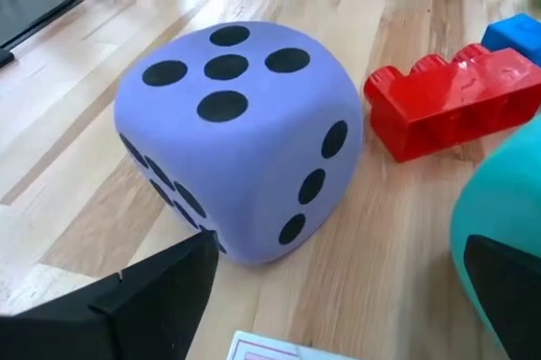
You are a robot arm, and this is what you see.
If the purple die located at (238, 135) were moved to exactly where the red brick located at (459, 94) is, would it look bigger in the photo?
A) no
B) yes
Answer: A
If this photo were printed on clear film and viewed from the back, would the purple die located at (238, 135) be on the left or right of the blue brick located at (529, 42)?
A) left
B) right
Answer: B
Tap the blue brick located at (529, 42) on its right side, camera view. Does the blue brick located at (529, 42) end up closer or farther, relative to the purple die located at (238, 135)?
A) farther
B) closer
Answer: B
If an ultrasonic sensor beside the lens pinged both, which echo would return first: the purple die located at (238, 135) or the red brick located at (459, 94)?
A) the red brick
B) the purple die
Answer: B
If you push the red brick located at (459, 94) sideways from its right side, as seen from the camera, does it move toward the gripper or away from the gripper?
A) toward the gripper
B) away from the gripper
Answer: A
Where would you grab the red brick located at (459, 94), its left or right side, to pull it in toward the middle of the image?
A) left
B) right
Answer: A
